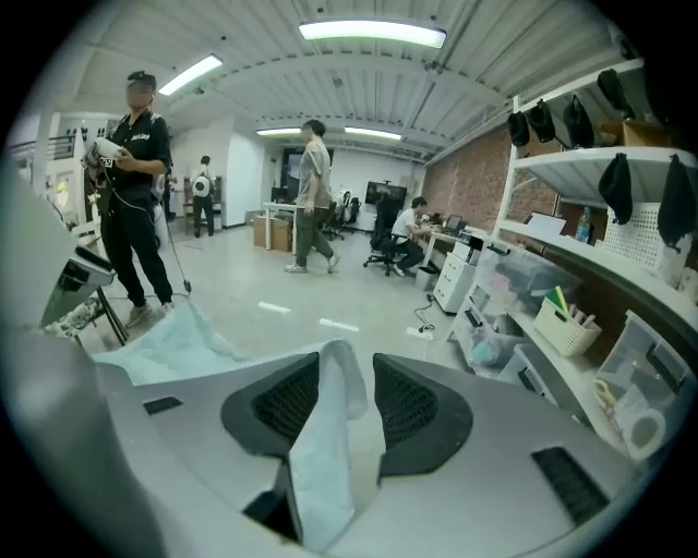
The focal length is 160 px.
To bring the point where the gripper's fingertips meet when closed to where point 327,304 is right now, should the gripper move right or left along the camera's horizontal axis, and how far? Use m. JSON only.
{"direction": "left", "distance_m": 0.189}

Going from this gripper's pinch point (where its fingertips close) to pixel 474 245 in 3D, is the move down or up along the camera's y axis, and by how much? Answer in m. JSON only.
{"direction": "up", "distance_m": 0.393}

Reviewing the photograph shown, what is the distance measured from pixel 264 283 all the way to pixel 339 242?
2.272 metres

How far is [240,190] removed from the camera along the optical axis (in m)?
3.514

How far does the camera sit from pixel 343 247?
327.6cm

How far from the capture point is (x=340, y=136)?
11.478 feet

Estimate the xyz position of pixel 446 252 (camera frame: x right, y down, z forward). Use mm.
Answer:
(1757, -450, 2707)

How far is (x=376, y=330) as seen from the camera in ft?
4.231

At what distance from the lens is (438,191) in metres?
3.184

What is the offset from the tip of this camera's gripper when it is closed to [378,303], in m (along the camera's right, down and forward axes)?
(0.313, 0.214, 1.543)

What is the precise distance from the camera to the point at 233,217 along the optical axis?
3.567 m

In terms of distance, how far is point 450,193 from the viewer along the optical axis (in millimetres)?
2667

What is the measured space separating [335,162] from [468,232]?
13.996 ft

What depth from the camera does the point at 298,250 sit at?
187.2cm

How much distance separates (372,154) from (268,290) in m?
4.596

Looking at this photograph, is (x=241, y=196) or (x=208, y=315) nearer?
(x=208, y=315)

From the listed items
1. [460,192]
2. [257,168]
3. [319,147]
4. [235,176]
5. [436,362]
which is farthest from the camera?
[257,168]

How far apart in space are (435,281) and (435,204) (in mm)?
2210

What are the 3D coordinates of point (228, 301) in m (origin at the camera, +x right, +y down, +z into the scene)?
(-1.076, 0.216, 1.283)

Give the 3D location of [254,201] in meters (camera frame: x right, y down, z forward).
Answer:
(-2.722, -2.206, 4.160)

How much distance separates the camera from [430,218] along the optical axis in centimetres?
330.3

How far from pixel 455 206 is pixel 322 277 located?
8.467ft

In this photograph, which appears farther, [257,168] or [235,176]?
[257,168]

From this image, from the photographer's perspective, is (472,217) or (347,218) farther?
(347,218)

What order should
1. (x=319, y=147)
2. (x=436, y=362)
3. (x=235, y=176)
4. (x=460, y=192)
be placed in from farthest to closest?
(x=235, y=176), (x=460, y=192), (x=319, y=147), (x=436, y=362)

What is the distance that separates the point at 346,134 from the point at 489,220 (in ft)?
12.742

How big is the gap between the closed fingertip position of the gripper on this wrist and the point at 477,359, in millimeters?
1105
